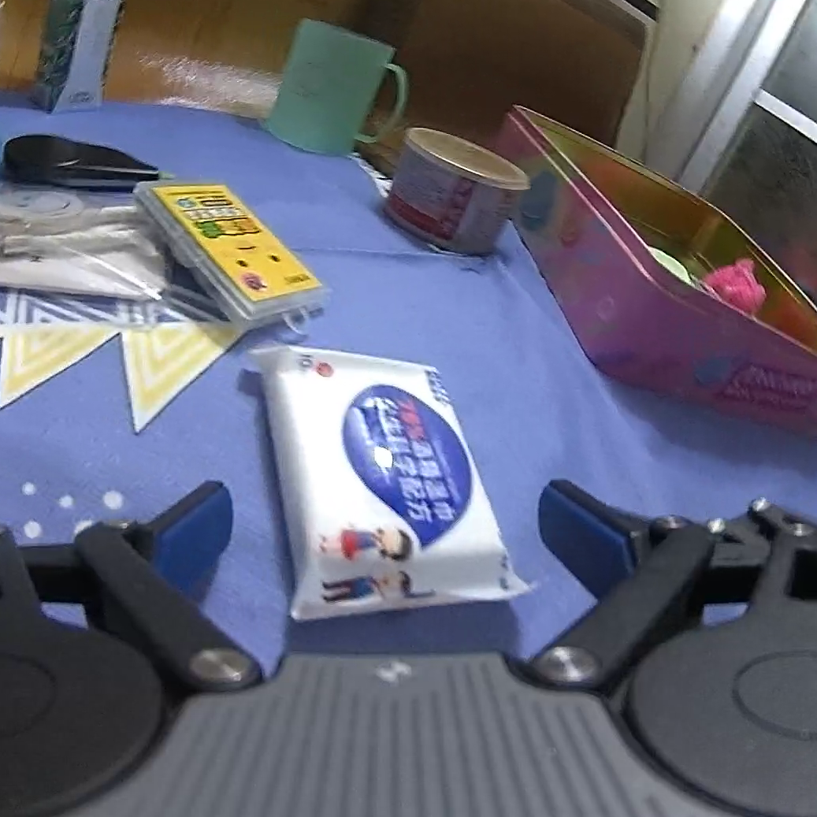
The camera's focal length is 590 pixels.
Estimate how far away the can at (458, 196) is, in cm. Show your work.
Actual size ≈ 7.8 cm
Opposite edges: (395, 166), (508, 220)
Size in pixels = √((508 - 395)² + (220 - 166)²) = 125 px
Distance = focal length × actual size / size in pixels = 590 × 7.8 / 125 = 36.8 cm
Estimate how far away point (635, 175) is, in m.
0.56
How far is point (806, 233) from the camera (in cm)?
58.4
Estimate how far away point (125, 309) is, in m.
0.21
